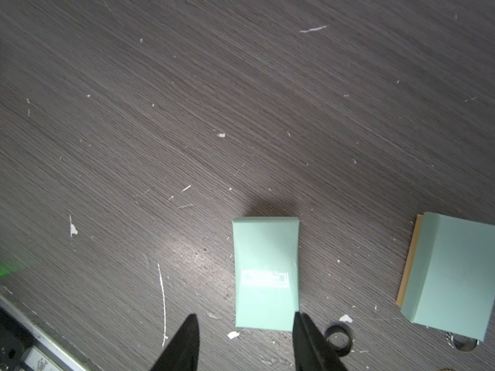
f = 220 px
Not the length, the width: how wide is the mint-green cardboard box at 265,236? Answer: about 4.8cm
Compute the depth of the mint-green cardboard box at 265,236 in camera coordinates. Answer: about 16.8cm
